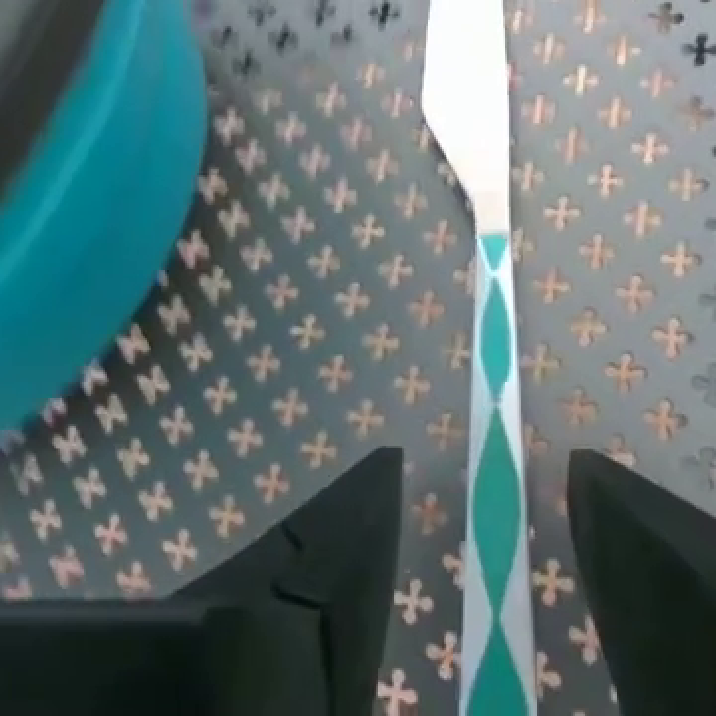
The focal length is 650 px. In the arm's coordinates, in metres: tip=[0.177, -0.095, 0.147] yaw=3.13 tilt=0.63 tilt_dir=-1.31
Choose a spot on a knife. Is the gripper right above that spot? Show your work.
Knife: pixel (484, 398)
Going straight down, the gripper lands at: (505, 476)
Offset right in the picture ~ -0.003 m
Offset up in the picture ~ 0.015 m
Picture right, in the arm's axes = (cos(yaw), sin(yaw)) = (cos(3.13), sin(3.13)) = (-1.000, 0.012)
Picture up, in the arm's axes = (-sin(yaw), cos(yaw)) = (-0.012, -1.000)
Move = offset right * picture right + offset up * picture up = -0.003 * (-1.000, 0.012) + 0.015 * (-0.012, -1.000) = (0.003, -0.015) m
New position = tip + move = (0.177, -0.095) + (0.003, -0.015) = (0.180, -0.110) m
Distance to move = sqrt(0.003**2 + (-0.015)**2) = 0.015 m
Lined up (within 0.02 m)? 0.015 < 0.02, so yes
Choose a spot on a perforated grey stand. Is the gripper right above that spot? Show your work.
Perforated grey stand: pixel (679, 299)
Going straight down, the gripper lands at: (505, 476)
Offset right in the picture ~ 0.035 m
Offset up in the picture ~ 0.033 m
Picture right, in the arm's axes = (cos(yaw), sin(yaw)) = (cos(3.13), sin(3.13)) = (-1.000, 0.012)
Picture up, in the arm's axes = (-sin(yaw), cos(yaw)) = (-0.012, -1.000)
Move = offset right * picture right + offset up * picture up = 0.035 * (-1.000, 0.012) + 0.033 * (-0.012, -1.000) = (-0.035, -0.033) m
New position = tip + move = (0.177, -0.095) + (-0.035, -0.033) = (0.142, -0.128) m
Distance to move = sqrt((-0.035)**2 + (-0.033)**2) = 0.048 m
Lined up (within 0.02 m)? 0.048 >= 0.02, so no
